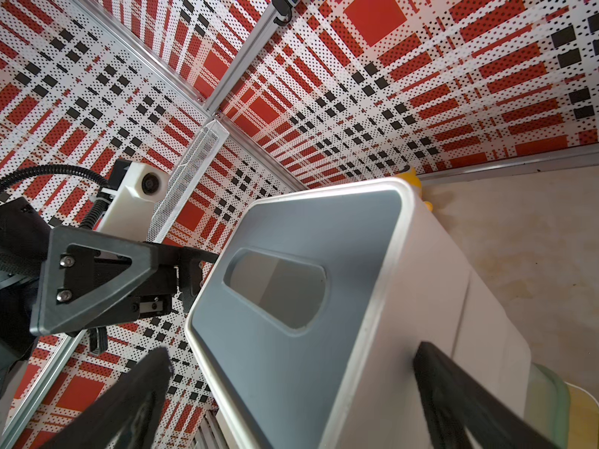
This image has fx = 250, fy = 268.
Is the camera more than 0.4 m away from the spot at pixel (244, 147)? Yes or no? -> yes
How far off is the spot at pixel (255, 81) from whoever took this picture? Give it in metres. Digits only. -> 0.591
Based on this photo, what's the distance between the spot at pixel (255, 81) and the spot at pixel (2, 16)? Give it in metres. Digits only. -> 0.550
